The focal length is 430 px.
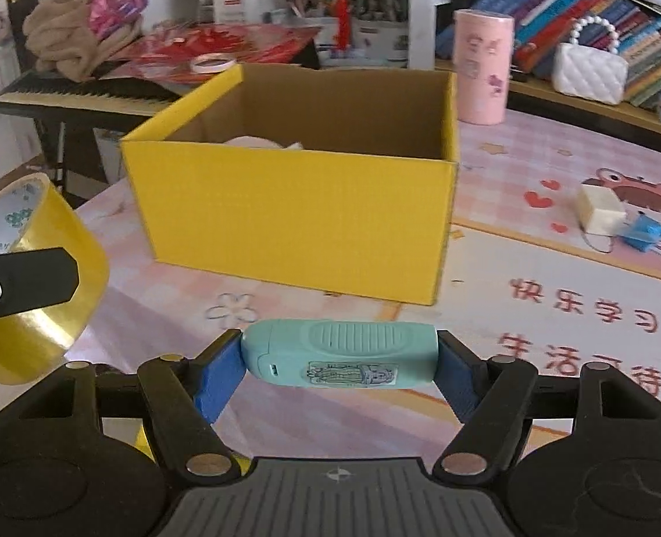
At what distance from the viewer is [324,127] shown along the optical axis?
461 millimetres

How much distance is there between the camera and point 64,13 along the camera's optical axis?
86.1 centimetres

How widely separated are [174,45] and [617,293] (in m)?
0.871

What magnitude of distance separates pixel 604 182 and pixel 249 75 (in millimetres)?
446

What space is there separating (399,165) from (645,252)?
0.967 ft

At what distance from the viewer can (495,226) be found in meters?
0.387

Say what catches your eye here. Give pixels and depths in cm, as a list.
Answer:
- cream block (601,207): 36.0 cm
- open yellow cardboard box (293,204): 28.2 cm

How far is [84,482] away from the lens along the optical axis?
5.0 cm

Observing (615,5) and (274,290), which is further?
(615,5)

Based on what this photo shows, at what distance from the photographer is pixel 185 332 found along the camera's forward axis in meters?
0.307

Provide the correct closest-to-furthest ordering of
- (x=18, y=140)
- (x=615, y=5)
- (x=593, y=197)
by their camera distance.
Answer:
(x=593, y=197), (x=615, y=5), (x=18, y=140)

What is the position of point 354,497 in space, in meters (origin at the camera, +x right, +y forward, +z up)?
(0.003, 0.053, -0.031)

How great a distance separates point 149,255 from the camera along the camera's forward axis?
0.368 metres

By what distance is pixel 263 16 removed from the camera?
0.864 m

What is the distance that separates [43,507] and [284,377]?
0.290 feet

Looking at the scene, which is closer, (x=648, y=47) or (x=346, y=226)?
(x=346, y=226)

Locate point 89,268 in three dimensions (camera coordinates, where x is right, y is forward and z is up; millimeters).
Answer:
(-88, 142, -1)

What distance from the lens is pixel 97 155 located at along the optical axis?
70.66 inches
